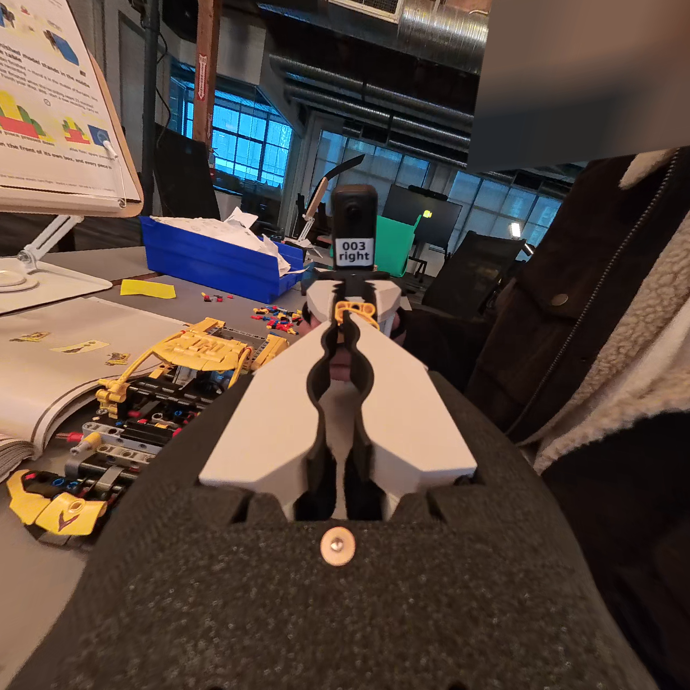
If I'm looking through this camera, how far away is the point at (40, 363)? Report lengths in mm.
~245 mm
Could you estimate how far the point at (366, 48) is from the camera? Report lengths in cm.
~417.6 cm
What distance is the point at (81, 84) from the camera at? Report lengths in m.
~0.395 m
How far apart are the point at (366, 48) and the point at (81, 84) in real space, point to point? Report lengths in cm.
~548.8 cm
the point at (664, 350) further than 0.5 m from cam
no
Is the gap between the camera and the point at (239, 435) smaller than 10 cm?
yes
